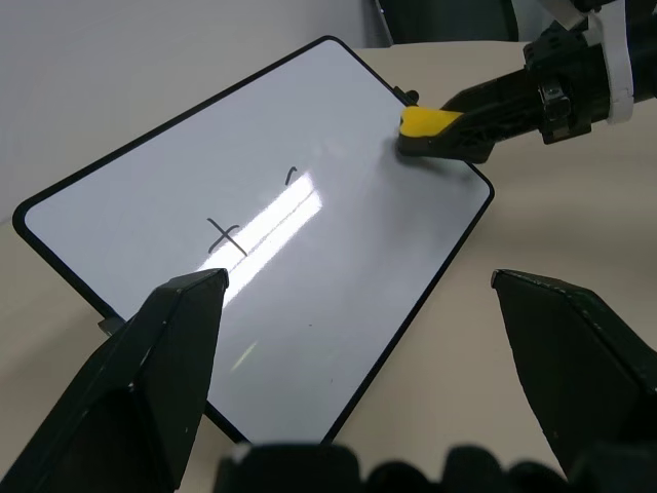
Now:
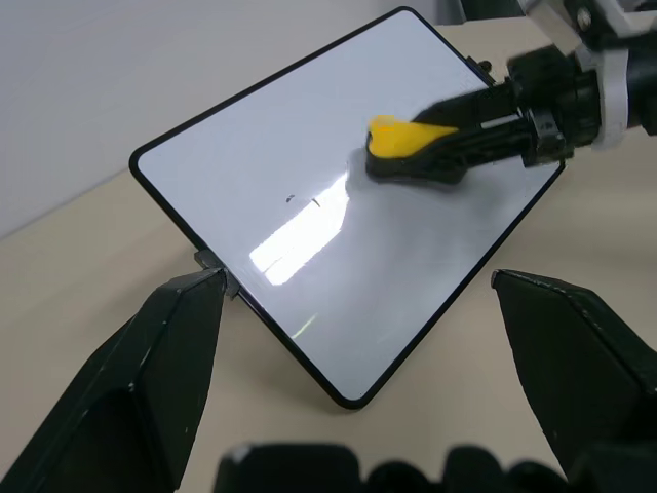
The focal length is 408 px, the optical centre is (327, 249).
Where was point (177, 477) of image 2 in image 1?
on the gripper
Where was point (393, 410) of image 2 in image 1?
hidden
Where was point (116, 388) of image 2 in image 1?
on the gripper
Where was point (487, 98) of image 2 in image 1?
moved
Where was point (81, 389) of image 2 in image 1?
on the gripper
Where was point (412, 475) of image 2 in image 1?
on the gripper
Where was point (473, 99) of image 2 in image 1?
moved
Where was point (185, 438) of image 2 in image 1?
on the gripper
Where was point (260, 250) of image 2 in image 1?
hidden
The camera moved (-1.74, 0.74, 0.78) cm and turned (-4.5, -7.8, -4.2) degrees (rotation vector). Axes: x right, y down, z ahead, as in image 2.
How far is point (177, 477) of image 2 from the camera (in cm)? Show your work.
Same point in image 1: it moves with the camera, so can't triangulate
Estimated depth ≈ 6.9 cm
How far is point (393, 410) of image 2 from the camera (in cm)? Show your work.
Same point in image 1: hidden, so can't triangulate
Estimated depth ≈ 23.5 cm
